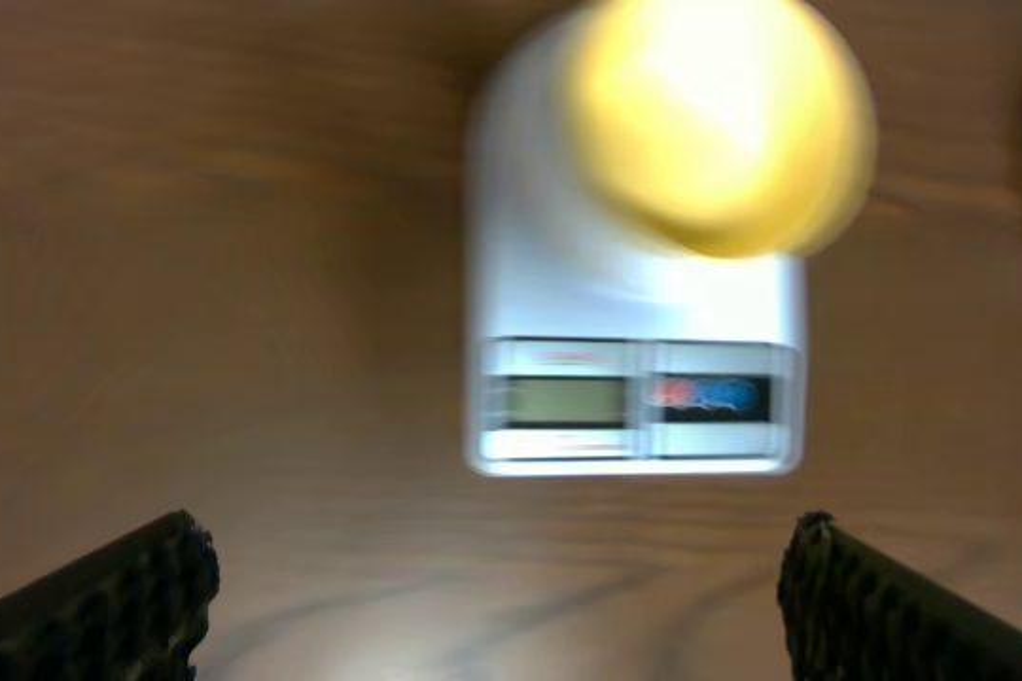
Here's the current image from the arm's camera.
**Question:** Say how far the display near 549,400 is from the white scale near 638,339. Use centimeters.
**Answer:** The vector from the display near 549,400 to the white scale near 638,339 has a length of 4.9 cm.

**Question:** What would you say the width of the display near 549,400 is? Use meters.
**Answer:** The span of the display near 549,400 from edge to edge is 0.023 m.

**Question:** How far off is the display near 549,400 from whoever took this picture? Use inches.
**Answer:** Along the camera's viewing axis, the display near 549,400 is 10.8 in out.

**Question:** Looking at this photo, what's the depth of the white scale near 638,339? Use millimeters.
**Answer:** Along the camera's viewing axis, the white scale near 638,339 is 281 mm out.

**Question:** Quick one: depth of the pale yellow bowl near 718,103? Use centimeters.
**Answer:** In camera coordinates, the pale yellow bowl near 718,103 has a depth of 26.7 cm.

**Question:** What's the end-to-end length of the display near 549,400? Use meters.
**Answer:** At full length, the display near 549,400 measures close to 0.054 m.

